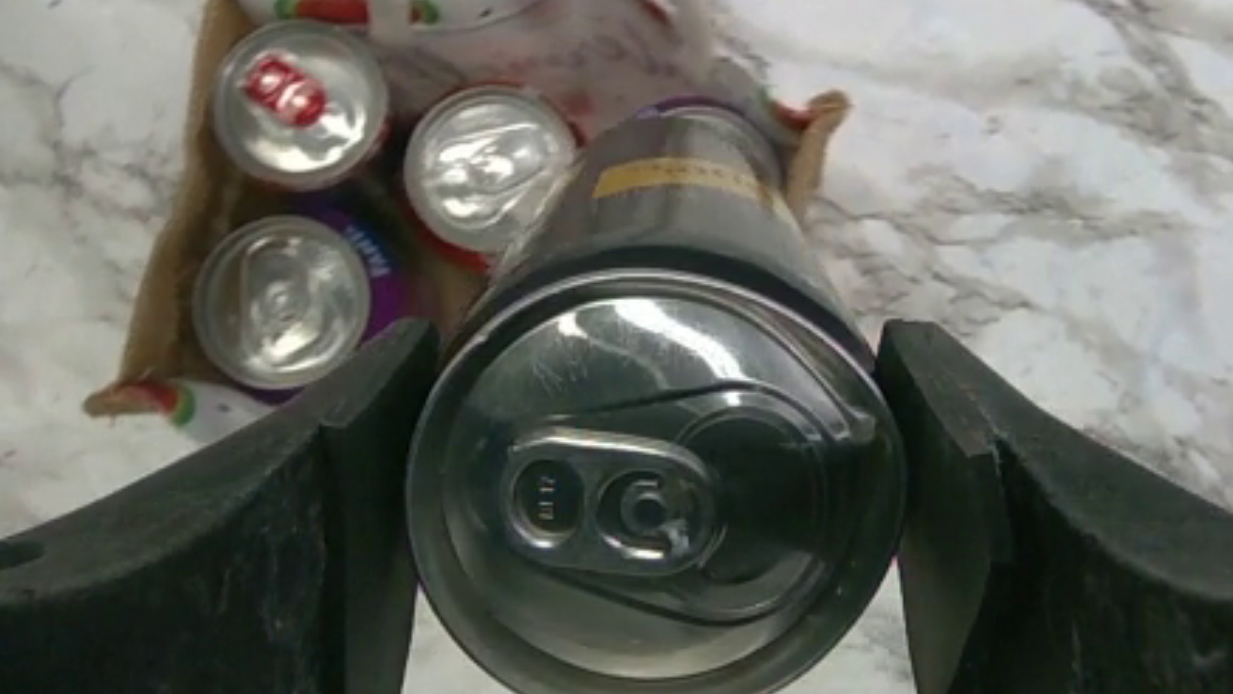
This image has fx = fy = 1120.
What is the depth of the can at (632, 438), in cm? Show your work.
Actual size ≈ 5.4 cm
Opposite edges: (412, 546), (856, 330)
Apparent size = √((856 - 412)² + (546 - 330)²) = 494 px
Distance = focal length × actual size / apparent size = 1120 × 5.4 / 494 = 12.2 cm
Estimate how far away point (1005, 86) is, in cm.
50.3
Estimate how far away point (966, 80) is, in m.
0.502
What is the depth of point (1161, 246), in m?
0.502
